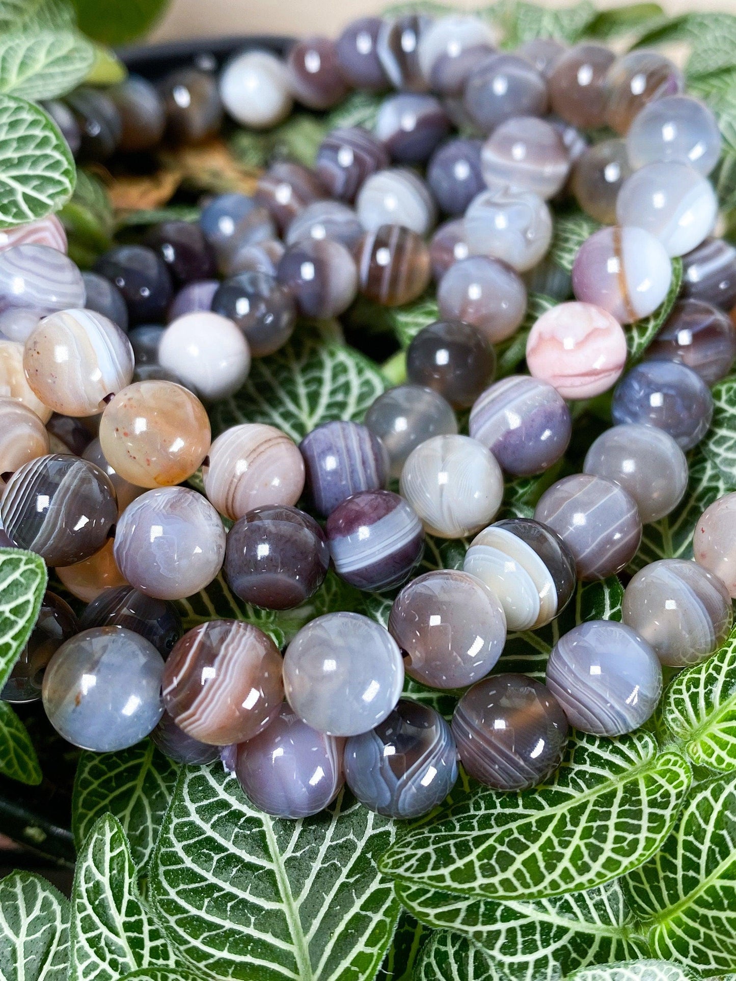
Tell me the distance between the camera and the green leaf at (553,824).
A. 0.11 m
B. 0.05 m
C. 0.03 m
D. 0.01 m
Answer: A.
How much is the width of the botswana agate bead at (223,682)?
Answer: 0.01 m
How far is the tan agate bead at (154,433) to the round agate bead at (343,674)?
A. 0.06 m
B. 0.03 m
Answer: B.
